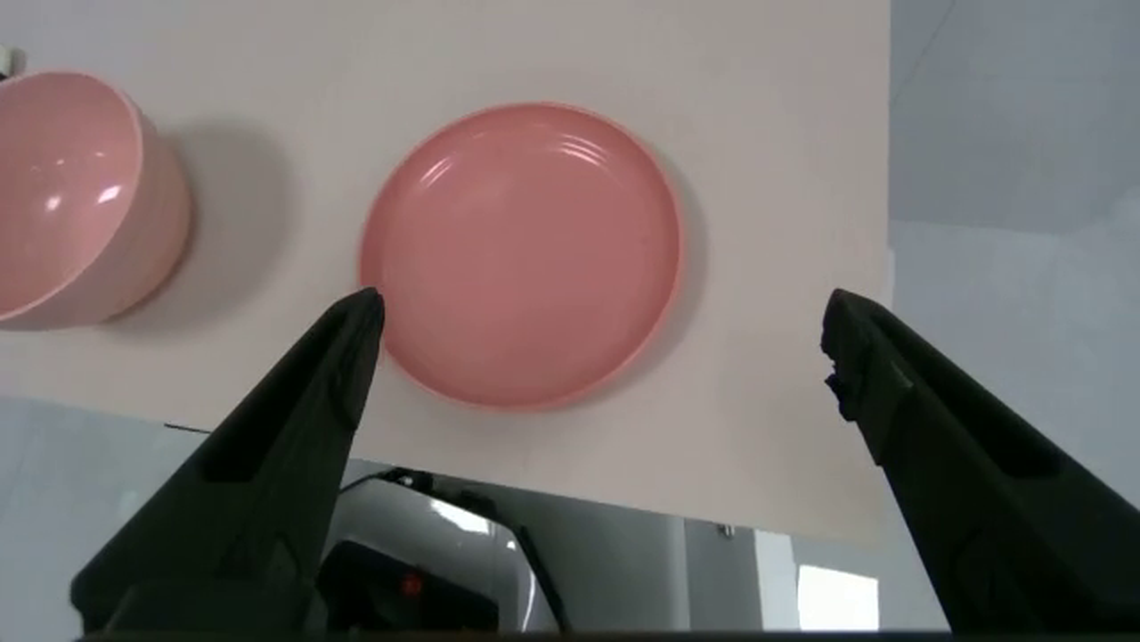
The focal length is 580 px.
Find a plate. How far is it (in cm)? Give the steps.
Pixel: (522, 250)
Opposite edges: (360, 255), (683, 255)
Apparent size = 683 - 360 = 323 px
Real size ≈ 17.1 cm
Depth = focal length · real size / apparent size = 580 · 17.1 / 323 = 30.7 cm
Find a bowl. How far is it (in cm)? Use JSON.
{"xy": [73, 197], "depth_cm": 35.6}
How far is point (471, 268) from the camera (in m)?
0.323
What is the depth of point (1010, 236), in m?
0.989
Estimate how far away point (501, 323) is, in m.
0.312
